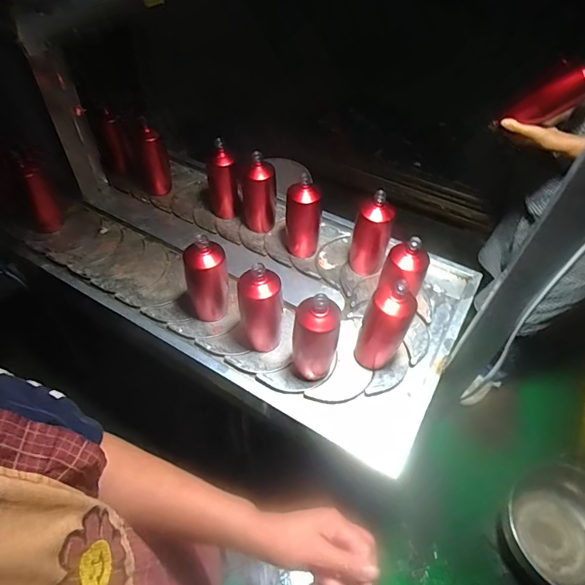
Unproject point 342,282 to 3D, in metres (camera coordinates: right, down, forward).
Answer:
(0.118, -0.025, 1.001)

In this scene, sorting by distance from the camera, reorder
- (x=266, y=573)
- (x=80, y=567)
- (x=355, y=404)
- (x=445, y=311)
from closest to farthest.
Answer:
(x=80, y=567) → (x=355, y=404) → (x=445, y=311) → (x=266, y=573)

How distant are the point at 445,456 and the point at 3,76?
1522 millimetres

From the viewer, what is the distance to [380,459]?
2.349ft

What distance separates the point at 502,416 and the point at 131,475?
1.740m

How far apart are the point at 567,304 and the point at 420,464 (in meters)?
0.666

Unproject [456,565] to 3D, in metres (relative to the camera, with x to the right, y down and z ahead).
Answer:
(0.481, 0.802, 1.242)

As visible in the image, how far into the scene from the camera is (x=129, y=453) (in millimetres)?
423

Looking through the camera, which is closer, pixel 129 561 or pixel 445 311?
pixel 129 561

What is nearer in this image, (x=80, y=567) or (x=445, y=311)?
(x=80, y=567)

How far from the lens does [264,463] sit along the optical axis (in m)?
1.355

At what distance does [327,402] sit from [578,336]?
4.401ft

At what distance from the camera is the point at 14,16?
2.835ft

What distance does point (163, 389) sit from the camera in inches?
47.74

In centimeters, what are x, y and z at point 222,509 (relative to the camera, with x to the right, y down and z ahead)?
(-7.0, 21.5, 41.9)

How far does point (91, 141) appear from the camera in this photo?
1.179m

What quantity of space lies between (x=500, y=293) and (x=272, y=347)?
433 mm

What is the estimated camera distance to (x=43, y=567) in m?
0.203

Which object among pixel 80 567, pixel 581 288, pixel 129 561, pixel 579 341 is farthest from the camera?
pixel 579 341

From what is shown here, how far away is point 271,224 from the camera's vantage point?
1.121 metres

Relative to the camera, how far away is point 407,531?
1.293m

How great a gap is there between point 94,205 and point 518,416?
5.660 ft

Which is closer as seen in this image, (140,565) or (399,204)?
(140,565)
